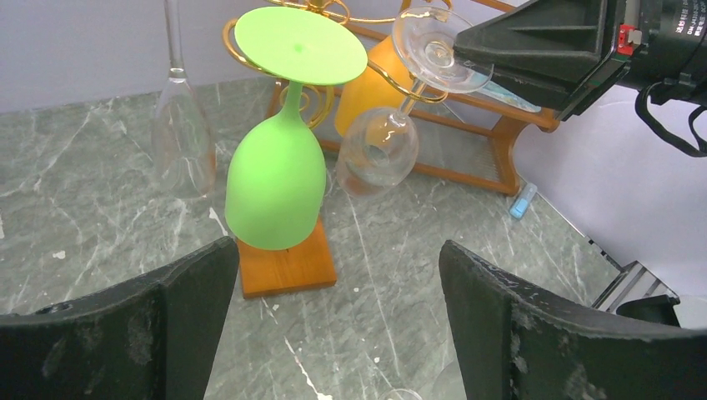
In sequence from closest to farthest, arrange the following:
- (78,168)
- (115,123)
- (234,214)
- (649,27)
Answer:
(649,27)
(234,214)
(78,168)
(115,123)

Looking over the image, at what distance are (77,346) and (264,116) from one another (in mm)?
639

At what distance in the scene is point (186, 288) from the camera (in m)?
0.102

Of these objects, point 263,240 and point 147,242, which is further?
point 147,242

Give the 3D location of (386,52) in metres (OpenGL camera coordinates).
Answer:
(0.034, 0.148, -0.356)

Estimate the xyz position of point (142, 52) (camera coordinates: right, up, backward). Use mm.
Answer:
(-339, 242, -576)

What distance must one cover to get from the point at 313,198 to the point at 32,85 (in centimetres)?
52.1

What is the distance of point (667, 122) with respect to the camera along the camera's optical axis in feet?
1.929

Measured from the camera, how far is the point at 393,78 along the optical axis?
14.05 inches

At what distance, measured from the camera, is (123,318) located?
0.075 m

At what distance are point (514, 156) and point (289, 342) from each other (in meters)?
0.661

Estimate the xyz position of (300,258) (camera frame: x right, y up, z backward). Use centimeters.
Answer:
(-6.9, -7.5, -48.1)

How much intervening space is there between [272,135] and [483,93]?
488 millimetres

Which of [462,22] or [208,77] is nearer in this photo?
[462,22]

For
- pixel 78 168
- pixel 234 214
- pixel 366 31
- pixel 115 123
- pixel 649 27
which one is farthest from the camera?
pixel 366 31

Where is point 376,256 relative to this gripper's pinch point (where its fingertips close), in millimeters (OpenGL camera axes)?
(42, -63, -391)

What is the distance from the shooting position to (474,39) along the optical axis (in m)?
0.221

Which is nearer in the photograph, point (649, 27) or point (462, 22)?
point (649, 27)

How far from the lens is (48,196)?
0.458 metres

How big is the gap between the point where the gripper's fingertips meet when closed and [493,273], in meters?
0.065

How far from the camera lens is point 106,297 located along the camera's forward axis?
0.274ft

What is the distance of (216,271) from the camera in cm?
12.5

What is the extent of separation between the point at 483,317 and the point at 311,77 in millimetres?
143

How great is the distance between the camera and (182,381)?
101mm

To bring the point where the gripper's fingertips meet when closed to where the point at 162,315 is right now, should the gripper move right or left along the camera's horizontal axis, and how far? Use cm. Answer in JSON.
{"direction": "left", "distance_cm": 4.2}

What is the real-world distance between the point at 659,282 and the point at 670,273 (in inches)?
0.97

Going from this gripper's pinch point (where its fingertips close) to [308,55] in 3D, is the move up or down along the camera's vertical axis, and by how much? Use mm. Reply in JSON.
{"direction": "up", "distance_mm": 100}
